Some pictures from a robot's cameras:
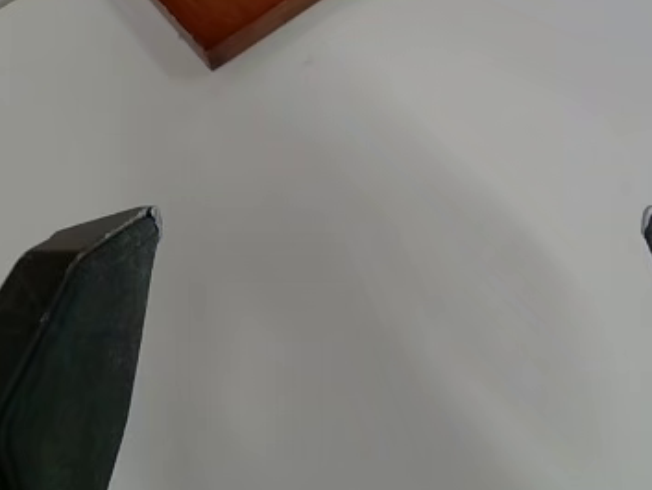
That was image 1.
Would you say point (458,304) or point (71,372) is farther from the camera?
Point (458,304) lies farther out.
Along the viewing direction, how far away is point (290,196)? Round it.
It's about 0.19 metres away.
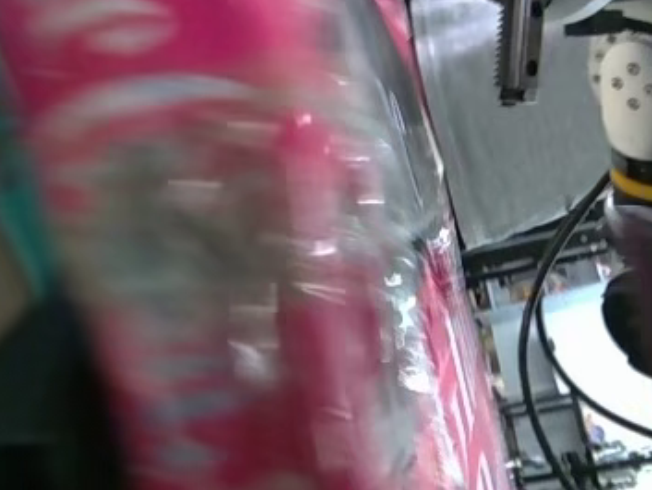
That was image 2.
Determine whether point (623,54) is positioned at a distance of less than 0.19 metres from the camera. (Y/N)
N
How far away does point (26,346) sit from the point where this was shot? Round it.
Looks like 0.07 metres.
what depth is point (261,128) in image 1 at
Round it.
Around 0.21 metres.
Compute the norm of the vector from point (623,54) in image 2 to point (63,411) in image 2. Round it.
I'd say 0.35 metres.
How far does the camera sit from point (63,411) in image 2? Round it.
Its depth is about 0.07 metres.
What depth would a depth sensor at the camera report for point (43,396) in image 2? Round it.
0.07 metres or so.
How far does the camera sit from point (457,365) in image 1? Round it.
Close to 0.17 metres.
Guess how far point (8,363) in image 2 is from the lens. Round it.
It's roughly 0.07 metres from the lens.
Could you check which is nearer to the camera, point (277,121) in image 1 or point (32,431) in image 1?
Point (32,431) in image 1.
